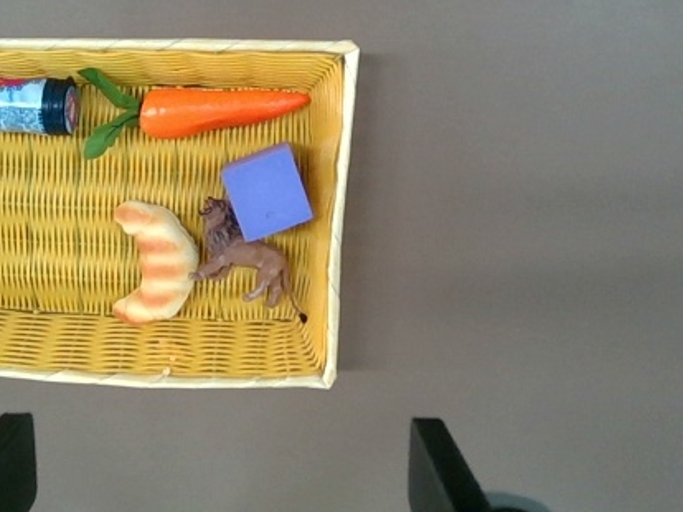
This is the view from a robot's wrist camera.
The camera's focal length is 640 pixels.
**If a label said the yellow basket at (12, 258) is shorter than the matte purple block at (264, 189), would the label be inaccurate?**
yes

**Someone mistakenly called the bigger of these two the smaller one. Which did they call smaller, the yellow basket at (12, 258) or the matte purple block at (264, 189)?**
the yellow basket

